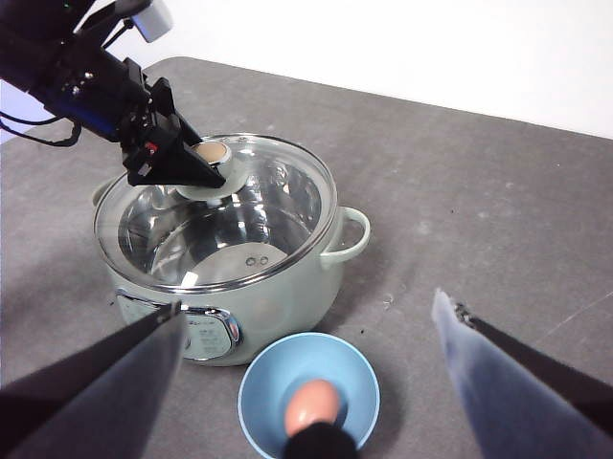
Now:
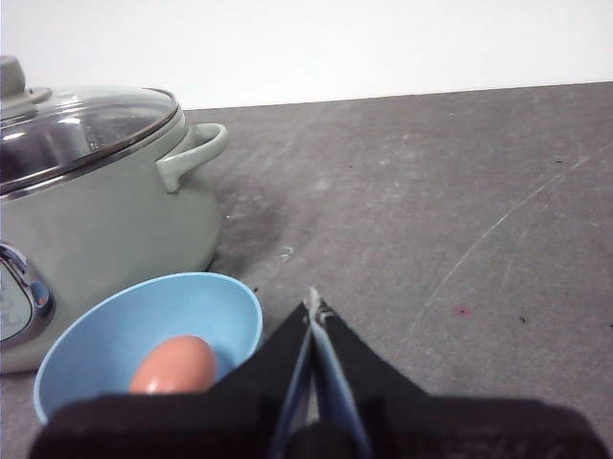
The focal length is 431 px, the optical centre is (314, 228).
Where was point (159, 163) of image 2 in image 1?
[322, 256]
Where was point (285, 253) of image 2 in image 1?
[387, 301]
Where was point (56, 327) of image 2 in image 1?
[238, 352]
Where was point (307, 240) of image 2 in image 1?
[406, 291]
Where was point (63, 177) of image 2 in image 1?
[266, 274]
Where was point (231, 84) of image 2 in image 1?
[352, 69]
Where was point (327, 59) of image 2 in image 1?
[451, 70]
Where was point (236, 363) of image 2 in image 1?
[350, 405]
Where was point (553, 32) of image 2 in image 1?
out of view
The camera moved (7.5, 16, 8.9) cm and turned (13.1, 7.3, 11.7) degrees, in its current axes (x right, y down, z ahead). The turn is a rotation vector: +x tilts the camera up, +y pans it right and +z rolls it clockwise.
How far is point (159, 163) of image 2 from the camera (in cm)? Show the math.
Match in image 1: (322, 256)
Lens distortion: small
Without the rotation = (322, 256) rotated by (-13.1, -7.3, -11.7) degrees = (282, 362)
Shift in y = 362 − 163 = 199 px
Pixels from centre = 362 − 228 = 134 px
Depth = (focal length × move down − pixels from centre × move ahead) / shift = (431 × 16 − 134 × 8.9) / 199 = (6896 − 1192.6) / 199 = 5703.4 / 199 = 28.7 cm
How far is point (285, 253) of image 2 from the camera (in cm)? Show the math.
Match in image 1: (387, 301)
Lens distortion: small
Without the rotation = (387, 301) rotated by (-13.1, -7.3, -11.7) degrees = (359, 394)
Shift in y = 394 − 253 = 141 px
Pixels from centre = 394 − 228 = 166 px
Depth = (focal length × move down − pixels from centre × move ahead) / shift = (431 × 16 − 166 × 8.9) / 141 = (6896 − 1477.4) / 141 = 5418.6 / 141 = 38.4 cm
